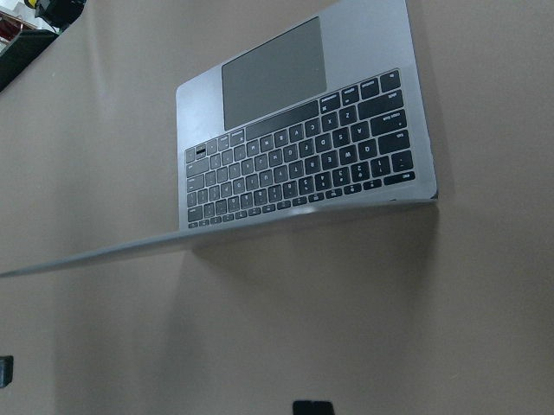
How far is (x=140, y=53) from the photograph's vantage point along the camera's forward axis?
0.607 metres

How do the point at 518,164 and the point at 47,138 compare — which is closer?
the point at 518,164

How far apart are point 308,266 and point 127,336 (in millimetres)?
300

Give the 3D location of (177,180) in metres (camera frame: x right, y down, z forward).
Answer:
(-0.130, -0.034, 0.518)

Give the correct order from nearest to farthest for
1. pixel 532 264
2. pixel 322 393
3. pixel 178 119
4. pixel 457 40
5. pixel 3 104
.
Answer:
pixel 532 264 → pixel 457 40 → pixel 322 393 → pixel 178 119 → pixel 3 104

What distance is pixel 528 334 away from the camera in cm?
27.7

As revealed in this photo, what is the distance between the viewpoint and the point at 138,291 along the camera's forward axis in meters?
0.537

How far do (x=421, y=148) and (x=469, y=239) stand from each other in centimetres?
8.1

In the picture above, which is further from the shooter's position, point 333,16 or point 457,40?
point 333,16

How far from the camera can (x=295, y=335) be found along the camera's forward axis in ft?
1.267

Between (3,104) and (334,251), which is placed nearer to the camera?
(334,251)

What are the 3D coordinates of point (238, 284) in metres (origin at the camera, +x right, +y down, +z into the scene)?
(-0.043, 0.086, 0.436)

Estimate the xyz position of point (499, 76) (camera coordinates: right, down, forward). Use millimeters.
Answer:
(171, -100, 309)

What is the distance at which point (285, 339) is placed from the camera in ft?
1.286

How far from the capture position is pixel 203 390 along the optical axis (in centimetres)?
44.5

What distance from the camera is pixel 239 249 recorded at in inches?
17.38

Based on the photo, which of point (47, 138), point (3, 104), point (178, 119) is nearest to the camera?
point (178, 119)

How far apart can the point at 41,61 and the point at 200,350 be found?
707 millimetres

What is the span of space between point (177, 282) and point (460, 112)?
14.31 inches

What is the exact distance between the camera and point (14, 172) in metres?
0.827

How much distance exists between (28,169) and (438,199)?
780 millimetres

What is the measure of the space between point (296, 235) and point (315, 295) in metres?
0.061

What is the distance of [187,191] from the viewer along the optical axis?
492 mm
